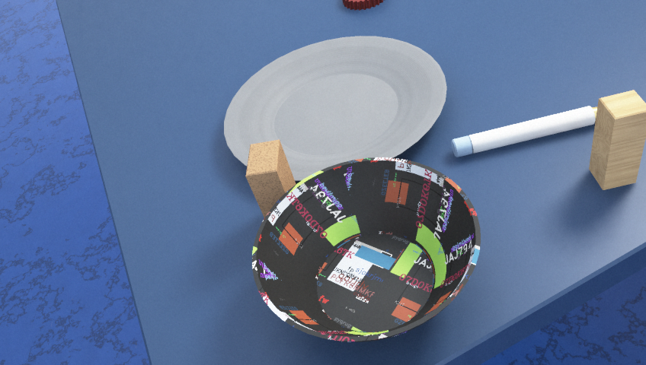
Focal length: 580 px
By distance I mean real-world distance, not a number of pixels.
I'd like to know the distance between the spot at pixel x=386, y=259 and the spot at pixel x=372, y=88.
roughly 20cm

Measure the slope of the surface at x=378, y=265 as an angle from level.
roughly 0 degrees

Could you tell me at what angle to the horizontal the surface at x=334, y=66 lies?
roughly 22 degrees

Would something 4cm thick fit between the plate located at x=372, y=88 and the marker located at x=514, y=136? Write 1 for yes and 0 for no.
0

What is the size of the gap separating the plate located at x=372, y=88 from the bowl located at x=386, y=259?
roughly 3cm

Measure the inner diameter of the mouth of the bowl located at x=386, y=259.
roughly 14cm

